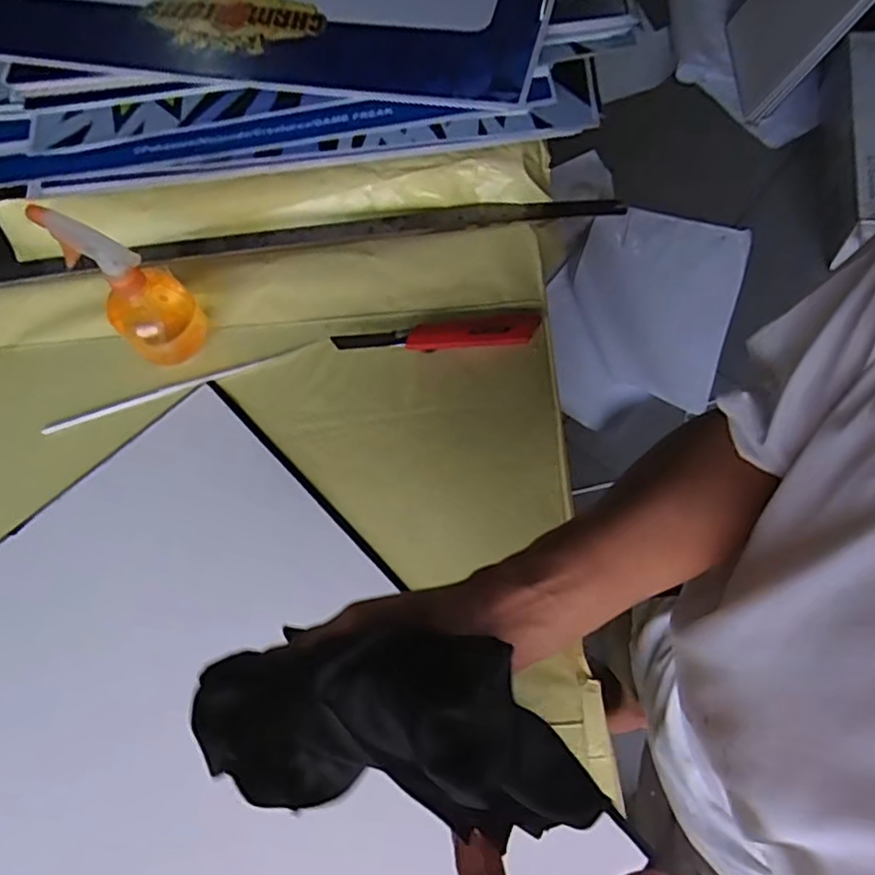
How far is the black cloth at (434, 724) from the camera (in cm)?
32.4
